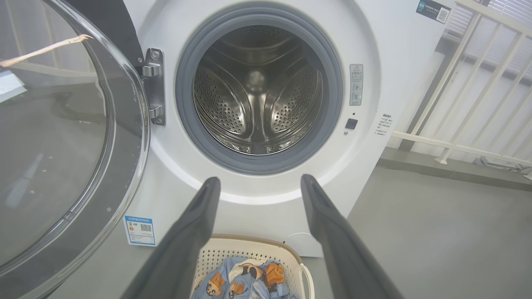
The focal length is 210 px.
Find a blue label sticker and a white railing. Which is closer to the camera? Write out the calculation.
Blue label sticker: at (139, 225), depth: about 50.5 cm
White railing: at (484, 13), depth: about 89.0 cm
Depths: 50.5 < 89.0
Closer: blue label sticker
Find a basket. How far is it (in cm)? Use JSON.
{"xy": [224, 246], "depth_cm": 49.9}
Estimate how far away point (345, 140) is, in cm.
44.9
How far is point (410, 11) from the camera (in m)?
0.32
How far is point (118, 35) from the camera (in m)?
0.24
